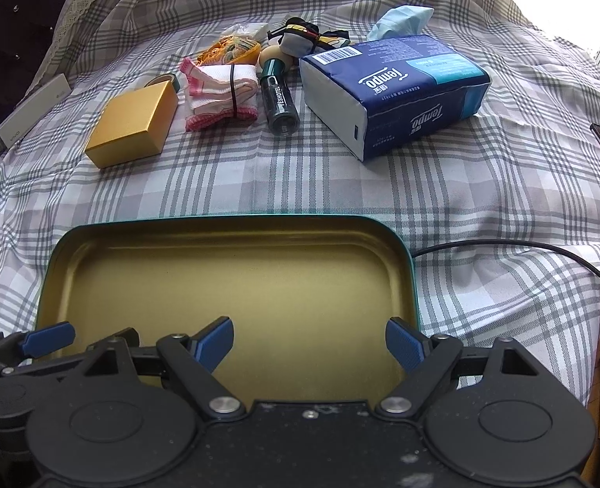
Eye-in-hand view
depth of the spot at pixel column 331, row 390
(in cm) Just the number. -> 17.8
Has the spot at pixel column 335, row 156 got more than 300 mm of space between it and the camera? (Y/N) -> N
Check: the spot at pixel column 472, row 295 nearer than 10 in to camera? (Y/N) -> Y
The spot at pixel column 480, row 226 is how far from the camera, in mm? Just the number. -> 209
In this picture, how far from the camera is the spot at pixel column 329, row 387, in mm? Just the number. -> 179
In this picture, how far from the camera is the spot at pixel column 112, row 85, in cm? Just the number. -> 35.7
